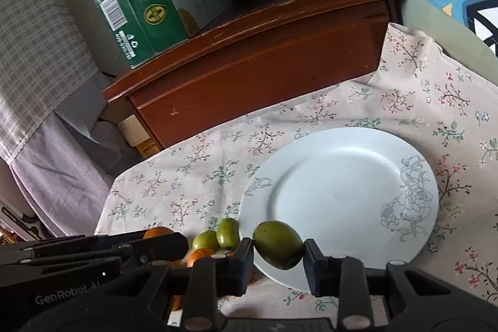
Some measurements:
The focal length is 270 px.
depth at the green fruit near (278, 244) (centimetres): 13.8
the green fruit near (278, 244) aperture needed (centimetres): 3.0
